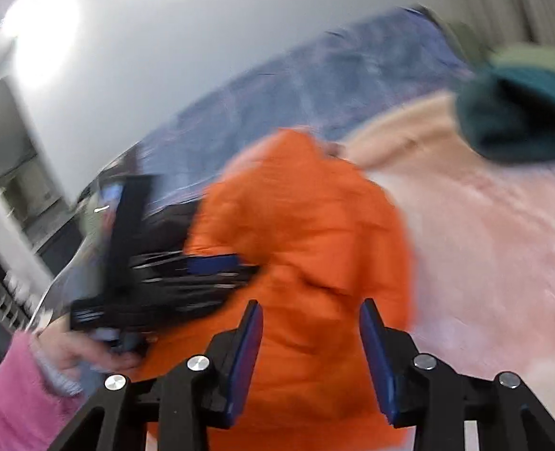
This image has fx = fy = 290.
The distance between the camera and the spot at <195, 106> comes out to 1276mm.
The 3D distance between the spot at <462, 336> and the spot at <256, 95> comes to 1209mm.
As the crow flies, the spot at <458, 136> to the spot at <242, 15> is 1177mm.
